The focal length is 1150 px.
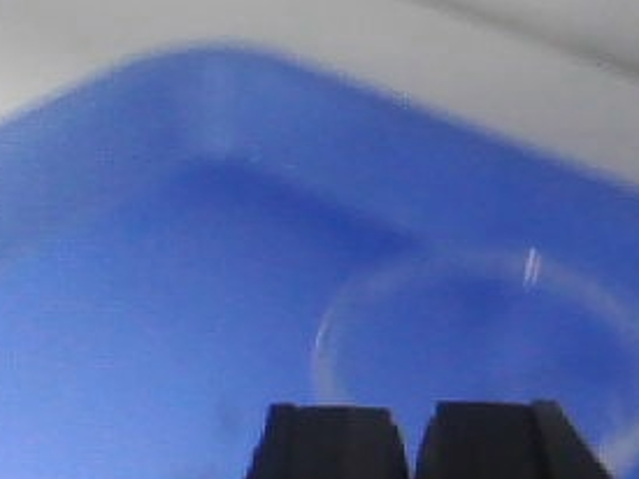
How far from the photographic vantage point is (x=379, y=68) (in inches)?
16.81

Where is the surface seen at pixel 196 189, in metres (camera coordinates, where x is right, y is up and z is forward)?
(-0.037, 0.015, 0.351)

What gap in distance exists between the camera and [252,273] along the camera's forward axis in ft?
1.049

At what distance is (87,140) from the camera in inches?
13.21

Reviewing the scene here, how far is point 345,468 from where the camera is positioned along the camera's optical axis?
0.327 feet

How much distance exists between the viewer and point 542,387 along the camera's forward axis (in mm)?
287

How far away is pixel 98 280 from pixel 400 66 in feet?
0.532

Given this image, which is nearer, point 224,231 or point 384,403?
point 384,403

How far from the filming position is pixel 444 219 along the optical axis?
1.081ft

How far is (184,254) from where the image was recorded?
0.327 metres

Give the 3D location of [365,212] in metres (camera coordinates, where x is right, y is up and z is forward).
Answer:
(0.014, 0.008, 0.343)

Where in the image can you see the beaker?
(486,354)

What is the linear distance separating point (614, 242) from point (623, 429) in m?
0.053

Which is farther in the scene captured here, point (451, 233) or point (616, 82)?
point (616, 82)

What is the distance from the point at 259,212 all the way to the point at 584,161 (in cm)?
11.2

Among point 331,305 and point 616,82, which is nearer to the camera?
point 331,305

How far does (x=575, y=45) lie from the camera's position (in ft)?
1.459
